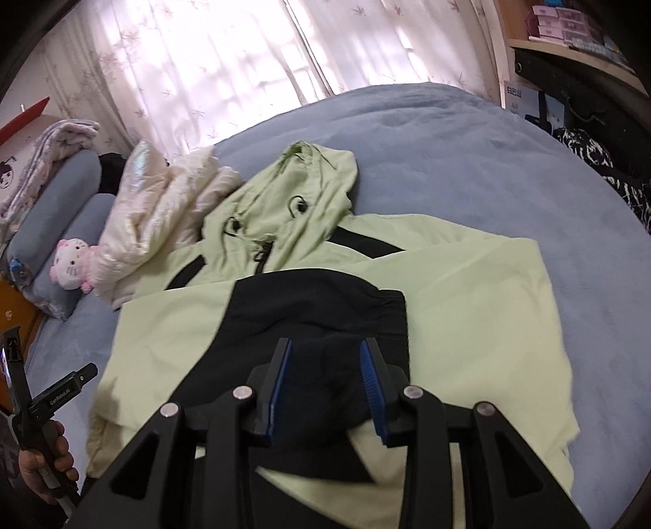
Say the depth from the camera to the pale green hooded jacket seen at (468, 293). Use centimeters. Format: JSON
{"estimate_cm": 19.5}
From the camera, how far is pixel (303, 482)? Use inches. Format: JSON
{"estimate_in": 5.3}
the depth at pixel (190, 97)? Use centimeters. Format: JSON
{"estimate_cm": 82.7}
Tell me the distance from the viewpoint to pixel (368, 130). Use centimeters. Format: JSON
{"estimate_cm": 47.8}
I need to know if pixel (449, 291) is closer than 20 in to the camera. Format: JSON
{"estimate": true}
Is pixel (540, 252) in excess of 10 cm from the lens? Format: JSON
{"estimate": true}
